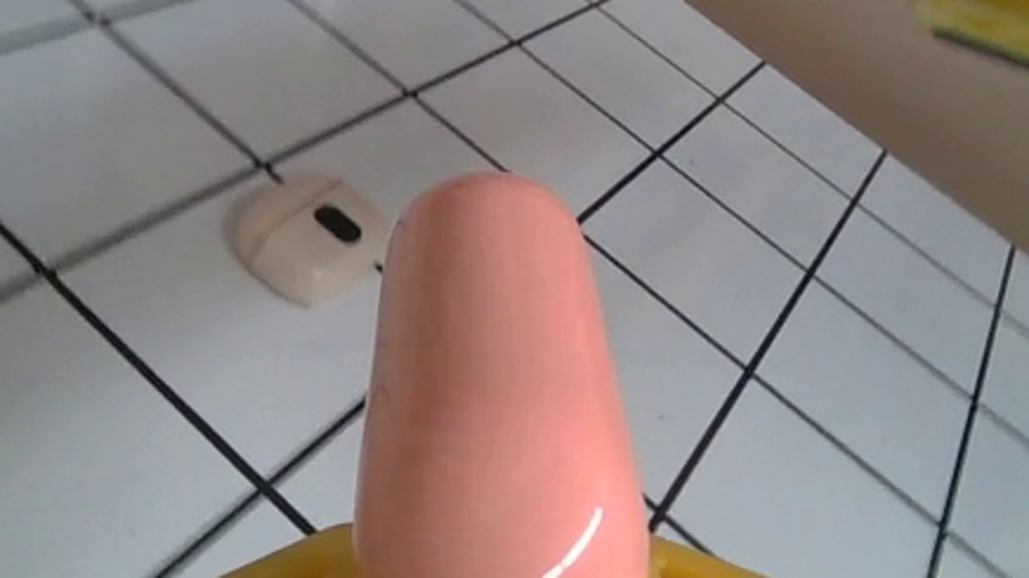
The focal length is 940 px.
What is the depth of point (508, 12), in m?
0.542
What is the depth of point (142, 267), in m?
0.314
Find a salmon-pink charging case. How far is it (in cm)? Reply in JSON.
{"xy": [489, 451], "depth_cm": 6.5}
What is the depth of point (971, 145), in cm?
65.0
